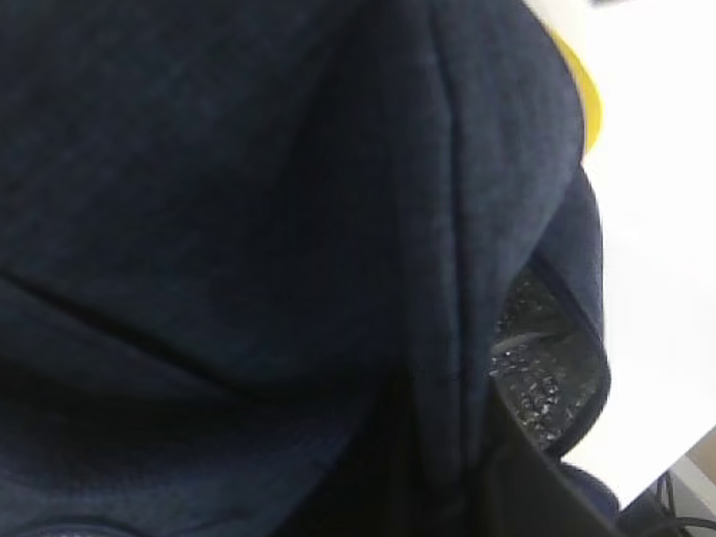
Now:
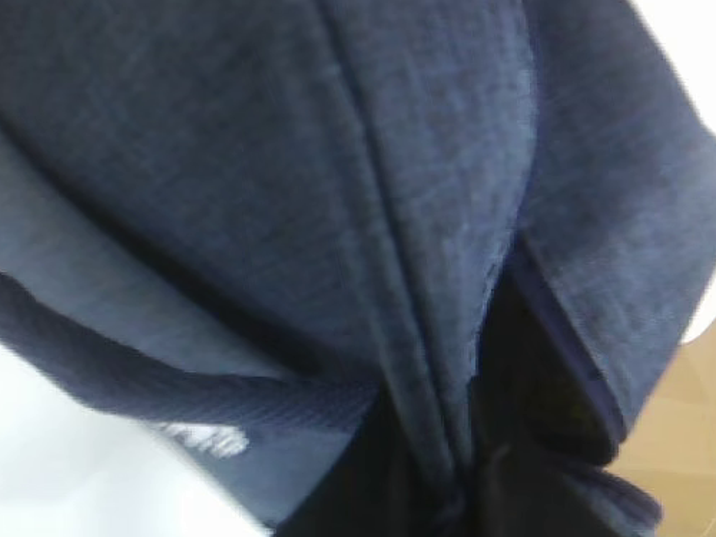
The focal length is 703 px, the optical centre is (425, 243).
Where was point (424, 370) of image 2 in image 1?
moved
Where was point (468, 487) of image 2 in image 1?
on the gripper
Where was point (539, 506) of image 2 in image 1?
on the gripper
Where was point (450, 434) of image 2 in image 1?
on the gripper
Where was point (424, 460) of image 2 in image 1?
on the gripper
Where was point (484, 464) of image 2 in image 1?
on the gripper
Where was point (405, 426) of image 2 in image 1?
on the gripper
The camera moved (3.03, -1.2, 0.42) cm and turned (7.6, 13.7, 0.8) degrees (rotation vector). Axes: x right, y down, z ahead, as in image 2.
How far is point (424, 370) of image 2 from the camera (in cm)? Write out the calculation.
Match in image 1: it moved, so can't triangulate
Depth by eye: about 10.1 cm
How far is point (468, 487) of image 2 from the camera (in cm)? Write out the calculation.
Match in image 1: it moves with the camera, so can't triangulate
Depth by eye: about 8.6 cm
